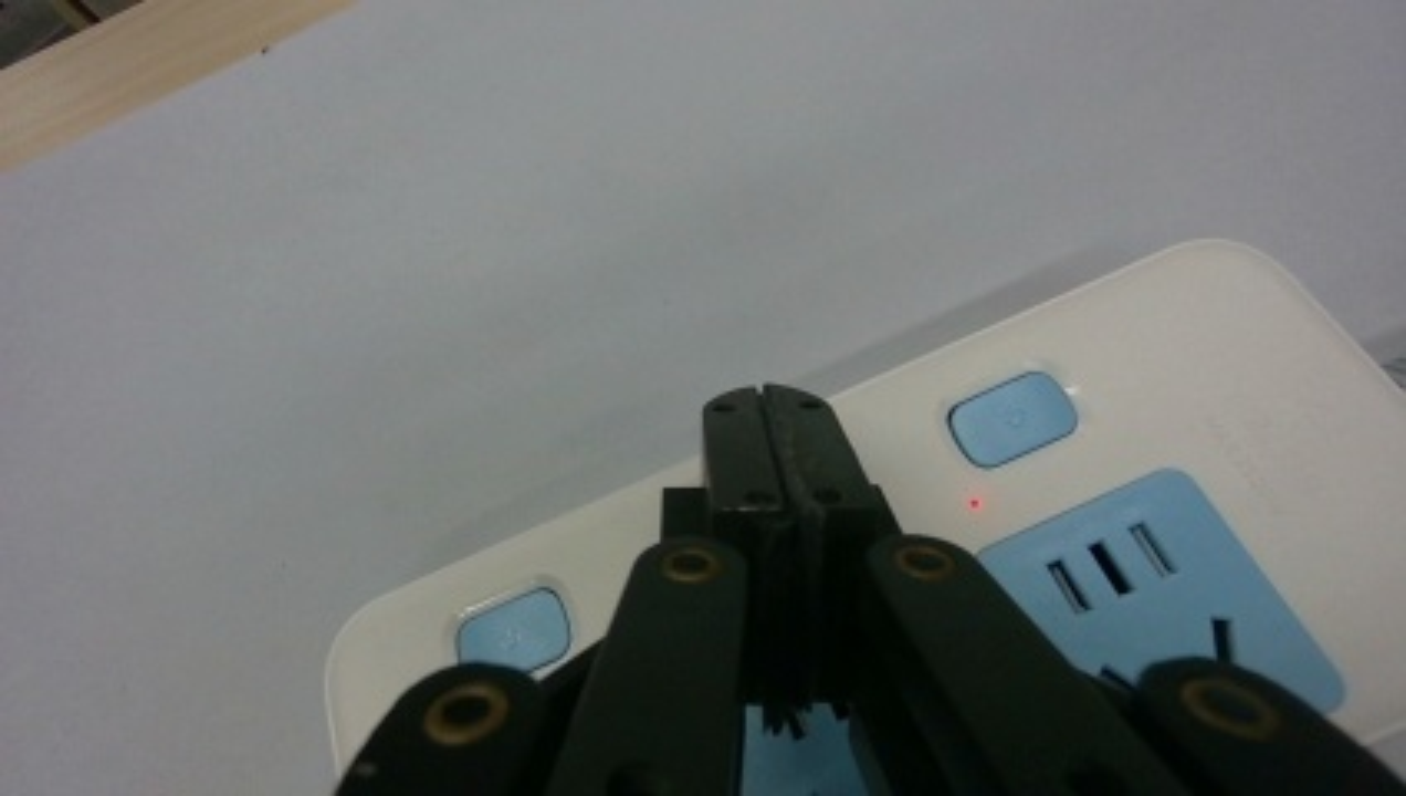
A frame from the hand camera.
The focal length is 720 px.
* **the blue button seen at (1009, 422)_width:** 1 cm.
